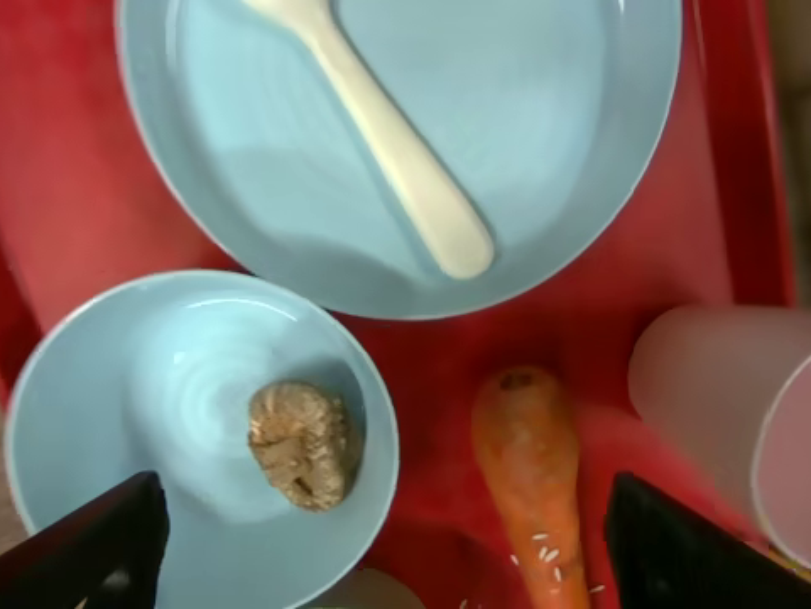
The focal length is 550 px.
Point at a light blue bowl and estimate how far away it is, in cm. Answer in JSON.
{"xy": [144, 373], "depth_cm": 20.8}
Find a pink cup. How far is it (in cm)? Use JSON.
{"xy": [783, 391], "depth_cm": 14.1}
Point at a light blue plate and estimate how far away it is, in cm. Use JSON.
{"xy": [531, 82], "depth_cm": 20.0}
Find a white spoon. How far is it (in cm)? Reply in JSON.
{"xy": [441, 212], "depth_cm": 20.5}
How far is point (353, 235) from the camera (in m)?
0.205
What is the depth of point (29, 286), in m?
0.200
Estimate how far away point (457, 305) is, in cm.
19.8
